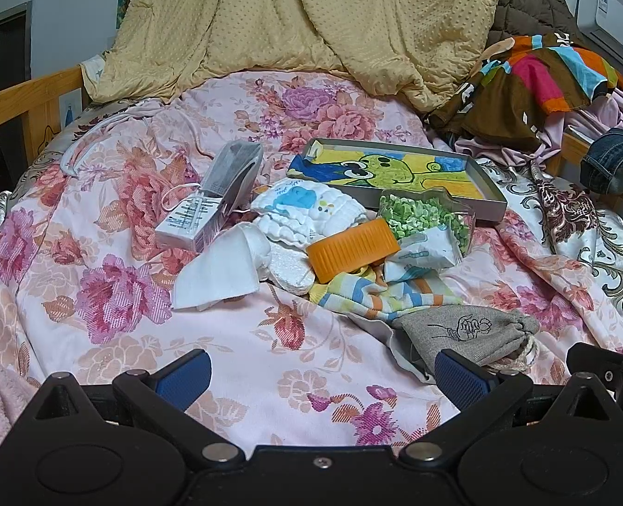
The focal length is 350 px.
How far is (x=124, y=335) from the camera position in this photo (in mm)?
240

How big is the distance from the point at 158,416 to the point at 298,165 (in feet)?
1.82

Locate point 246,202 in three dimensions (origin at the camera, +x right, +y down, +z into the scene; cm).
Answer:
(-8.6, -6.8, 45.5)

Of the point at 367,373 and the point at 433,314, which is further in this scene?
the point at 433,314

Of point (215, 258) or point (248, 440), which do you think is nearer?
point (248, 440)

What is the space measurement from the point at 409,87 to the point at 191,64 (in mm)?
590

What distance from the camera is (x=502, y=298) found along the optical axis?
384 millimetres

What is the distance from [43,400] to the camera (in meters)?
0.07

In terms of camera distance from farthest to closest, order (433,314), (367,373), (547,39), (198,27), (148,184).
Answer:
(198,27) → (547,39) → (148,184) → (433,314) → (367,373)

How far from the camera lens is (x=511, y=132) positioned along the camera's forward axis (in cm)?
63.4

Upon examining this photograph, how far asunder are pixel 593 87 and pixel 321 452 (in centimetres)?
89.2

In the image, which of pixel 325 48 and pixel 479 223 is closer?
pixel 479 223

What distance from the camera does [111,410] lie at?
0.270 feet

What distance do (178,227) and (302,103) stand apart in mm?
553

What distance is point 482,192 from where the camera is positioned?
60.4 centimetres

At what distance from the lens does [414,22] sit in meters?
0.91

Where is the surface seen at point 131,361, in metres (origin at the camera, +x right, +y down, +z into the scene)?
(-0.133, 0.078, 0.222)

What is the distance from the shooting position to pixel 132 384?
8.4 cm

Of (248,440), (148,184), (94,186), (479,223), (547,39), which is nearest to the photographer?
(248,440)

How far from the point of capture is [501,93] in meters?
0.66

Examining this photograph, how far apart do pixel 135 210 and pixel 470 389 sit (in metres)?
0.40

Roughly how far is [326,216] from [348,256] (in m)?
0.08

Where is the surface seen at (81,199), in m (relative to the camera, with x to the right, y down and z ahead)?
(-0.261, -0.063, 0.327)
